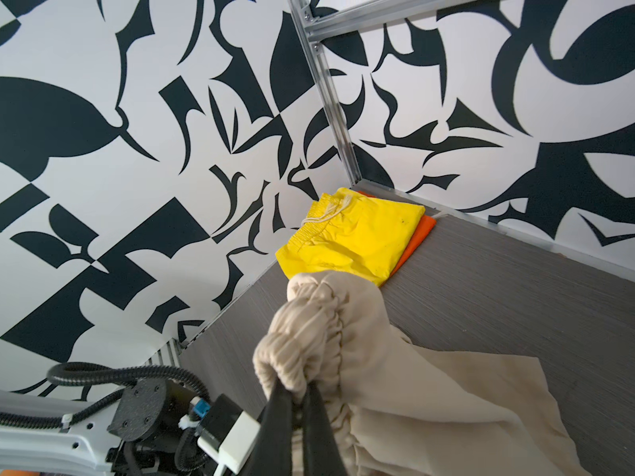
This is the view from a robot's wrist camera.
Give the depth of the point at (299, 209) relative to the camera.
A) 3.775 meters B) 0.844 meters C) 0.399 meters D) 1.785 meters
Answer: B
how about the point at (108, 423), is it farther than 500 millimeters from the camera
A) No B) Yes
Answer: A
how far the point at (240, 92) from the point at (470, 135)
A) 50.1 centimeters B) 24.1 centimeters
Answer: A
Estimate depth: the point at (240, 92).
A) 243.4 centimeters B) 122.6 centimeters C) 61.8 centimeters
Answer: C
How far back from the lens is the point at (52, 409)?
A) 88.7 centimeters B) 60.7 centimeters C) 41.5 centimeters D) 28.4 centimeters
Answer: D
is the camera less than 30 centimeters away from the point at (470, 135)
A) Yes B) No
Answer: B
